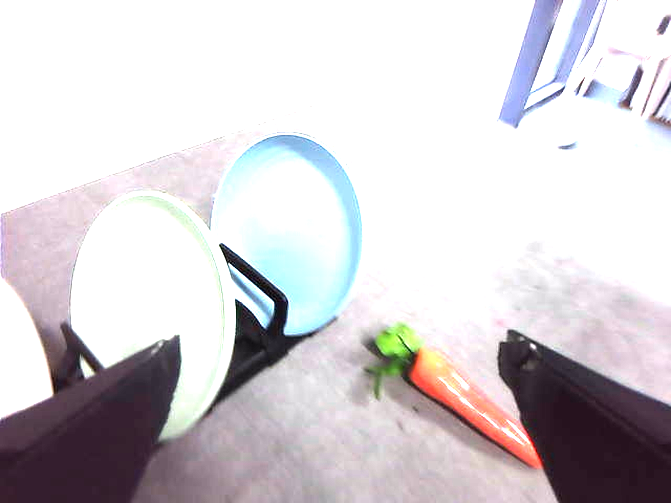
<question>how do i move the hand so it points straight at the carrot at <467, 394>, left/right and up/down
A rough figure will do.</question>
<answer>The offset is 12 cm right and 21 cm down.</answer>
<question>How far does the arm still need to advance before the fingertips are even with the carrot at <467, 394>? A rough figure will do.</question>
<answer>Approximately 26 cm.</answer>
